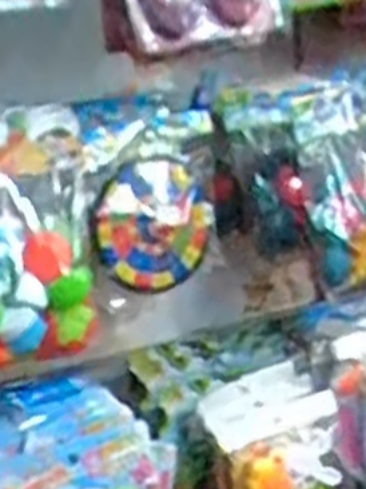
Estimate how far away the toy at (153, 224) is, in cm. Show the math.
Opposite edges: (154, 156), (154, 292)
Actual size ≈ 16.9 cm
Apparent size = 292 - 156 = 136 px
Focal length ≈ 930 px
Depth = focal length * actual size / apparent size = 930 * 16.9 / 136 = 115.6 cm
